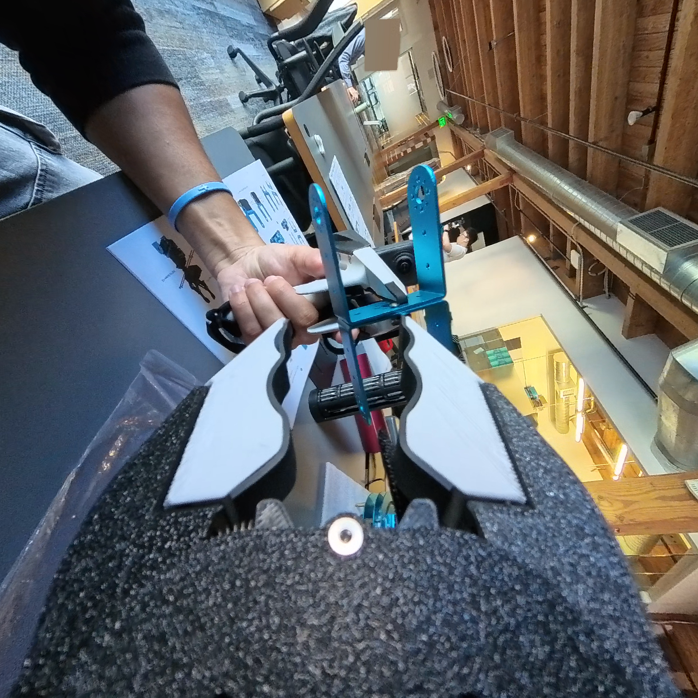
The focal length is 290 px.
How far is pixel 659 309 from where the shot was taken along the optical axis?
9.710 ft

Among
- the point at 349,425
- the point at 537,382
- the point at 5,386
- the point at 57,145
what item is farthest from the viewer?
the point at 537,382

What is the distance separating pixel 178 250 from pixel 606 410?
4.988m

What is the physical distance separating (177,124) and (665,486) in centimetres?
300.1

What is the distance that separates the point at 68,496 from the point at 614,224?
441.5 cm

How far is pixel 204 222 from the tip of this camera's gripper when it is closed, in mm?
221

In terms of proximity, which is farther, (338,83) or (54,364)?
(338,83)

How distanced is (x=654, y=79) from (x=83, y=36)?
483.1cm

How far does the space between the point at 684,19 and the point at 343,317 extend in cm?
404.4

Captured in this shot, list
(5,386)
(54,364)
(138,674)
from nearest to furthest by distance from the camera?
1. (138,674)
2. (5,386)
3. (54,364)

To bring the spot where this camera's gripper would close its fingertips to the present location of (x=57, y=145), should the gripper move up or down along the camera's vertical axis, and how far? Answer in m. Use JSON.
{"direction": "up", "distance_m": 0.252}

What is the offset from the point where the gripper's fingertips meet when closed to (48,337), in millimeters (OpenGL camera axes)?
(-200, -7, -44)

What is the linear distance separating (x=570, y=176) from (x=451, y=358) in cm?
554.1

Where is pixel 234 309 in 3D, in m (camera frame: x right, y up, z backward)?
(-0.092, 0.031, -0.235)

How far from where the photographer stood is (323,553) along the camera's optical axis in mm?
49

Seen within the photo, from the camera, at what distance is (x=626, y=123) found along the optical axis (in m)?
3.417

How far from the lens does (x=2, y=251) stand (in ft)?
0.615

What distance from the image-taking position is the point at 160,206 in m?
0.291

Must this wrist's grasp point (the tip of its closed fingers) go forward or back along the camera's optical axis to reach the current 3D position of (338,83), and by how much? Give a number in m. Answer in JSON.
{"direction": "forward", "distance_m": 2.340}

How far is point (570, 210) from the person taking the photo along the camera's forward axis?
3873mm

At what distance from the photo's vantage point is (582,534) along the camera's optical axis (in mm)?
55

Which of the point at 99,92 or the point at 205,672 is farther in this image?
the point at 99,92

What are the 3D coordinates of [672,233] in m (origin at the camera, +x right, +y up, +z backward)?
(2.816, 1.005, -2.550)

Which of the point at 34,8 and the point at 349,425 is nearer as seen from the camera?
the point at 34,8

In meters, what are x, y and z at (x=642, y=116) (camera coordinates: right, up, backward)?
(3.007, 2.381, -3.004)

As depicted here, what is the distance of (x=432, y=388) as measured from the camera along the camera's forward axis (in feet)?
0.295

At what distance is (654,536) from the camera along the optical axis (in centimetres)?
355.8
